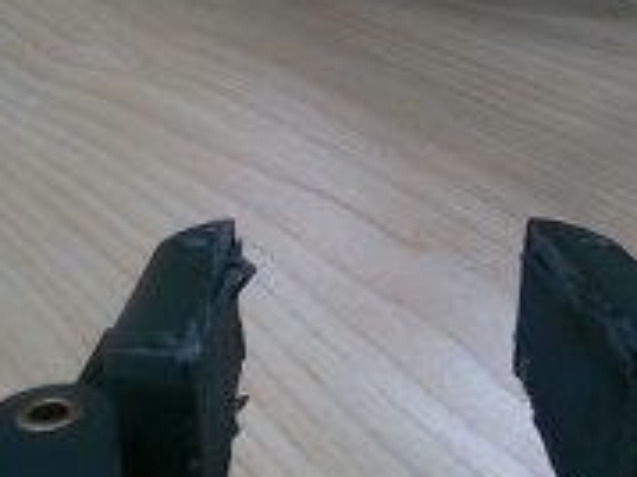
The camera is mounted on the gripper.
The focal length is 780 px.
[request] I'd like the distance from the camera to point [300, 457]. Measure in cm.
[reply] around 17.9 centimetres
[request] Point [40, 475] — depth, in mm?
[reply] around 62 millimetres
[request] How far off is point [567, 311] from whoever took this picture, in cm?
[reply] around 8.7 centimetres
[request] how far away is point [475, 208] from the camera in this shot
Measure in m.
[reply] around 0.200 metres
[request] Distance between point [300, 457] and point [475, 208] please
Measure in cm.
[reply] around 7.7 centimetres
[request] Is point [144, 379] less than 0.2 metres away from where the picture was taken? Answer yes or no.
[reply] yes
